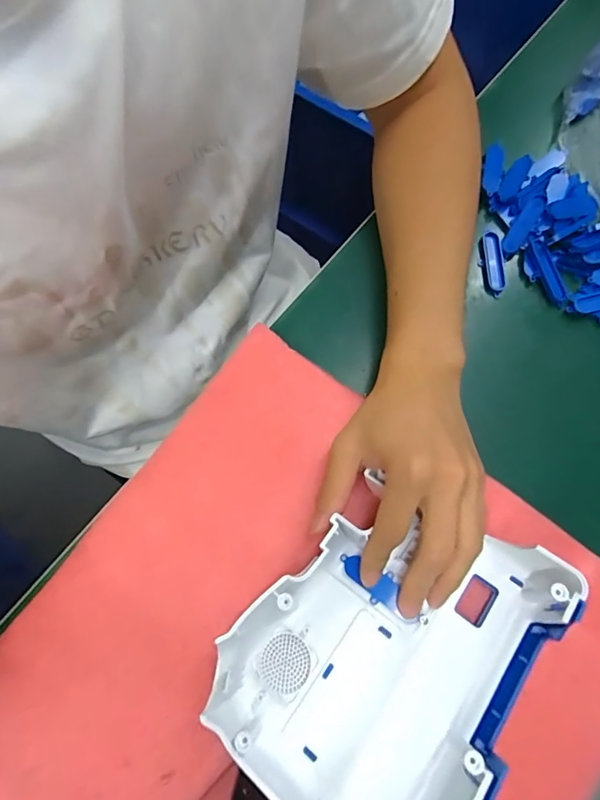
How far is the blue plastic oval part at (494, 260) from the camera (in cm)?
35.0
